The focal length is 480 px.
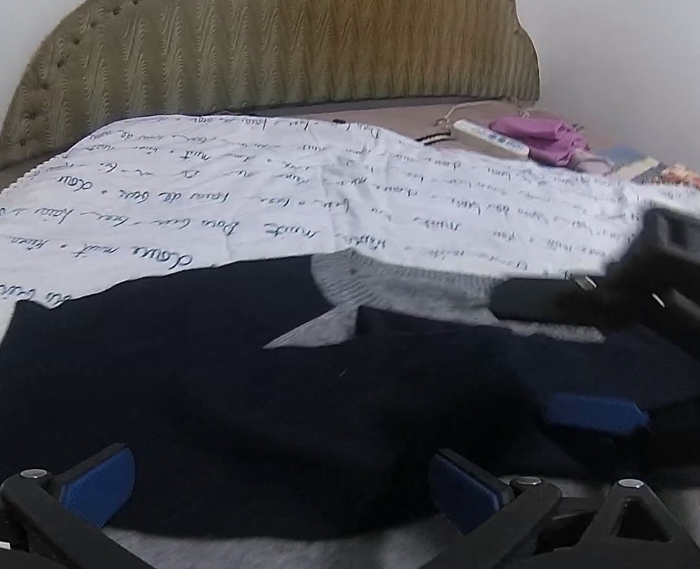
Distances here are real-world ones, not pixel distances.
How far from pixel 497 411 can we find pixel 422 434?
4.7 cm

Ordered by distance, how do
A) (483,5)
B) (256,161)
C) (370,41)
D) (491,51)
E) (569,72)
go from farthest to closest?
(569,72)
(491,51)
(483,5)
(370,41)
(256,161)

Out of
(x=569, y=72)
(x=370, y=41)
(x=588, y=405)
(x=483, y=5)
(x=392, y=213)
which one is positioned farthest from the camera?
(x=569, y=72)

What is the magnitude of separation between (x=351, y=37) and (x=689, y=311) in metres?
1.166

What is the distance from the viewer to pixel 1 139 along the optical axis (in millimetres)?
643

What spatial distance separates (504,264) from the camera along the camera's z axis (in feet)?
1.314

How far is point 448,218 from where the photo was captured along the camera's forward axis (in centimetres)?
47.4

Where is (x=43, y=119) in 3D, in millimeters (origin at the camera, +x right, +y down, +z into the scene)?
(-518, -308, 671)

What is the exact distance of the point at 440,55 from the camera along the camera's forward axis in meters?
1.393

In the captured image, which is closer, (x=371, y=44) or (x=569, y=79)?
(x=371, y=44)

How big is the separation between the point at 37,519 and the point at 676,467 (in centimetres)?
27.0

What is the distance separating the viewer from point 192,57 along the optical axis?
835mm

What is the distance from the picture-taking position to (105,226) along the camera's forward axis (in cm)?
37.2

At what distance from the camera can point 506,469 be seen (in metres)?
0.206

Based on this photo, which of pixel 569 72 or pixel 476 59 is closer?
pixel 476 59

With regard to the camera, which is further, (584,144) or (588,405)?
(584,144)

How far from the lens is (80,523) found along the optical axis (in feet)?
0.217

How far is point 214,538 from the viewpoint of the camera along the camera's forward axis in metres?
0.156

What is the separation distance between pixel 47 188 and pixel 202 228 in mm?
199

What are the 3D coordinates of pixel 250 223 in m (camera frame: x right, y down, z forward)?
(-0.085, -0.053, 0.403)

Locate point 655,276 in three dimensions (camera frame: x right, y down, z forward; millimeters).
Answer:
(106, -6, 139)

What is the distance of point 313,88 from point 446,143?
1.211 feet

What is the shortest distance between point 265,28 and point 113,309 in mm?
883
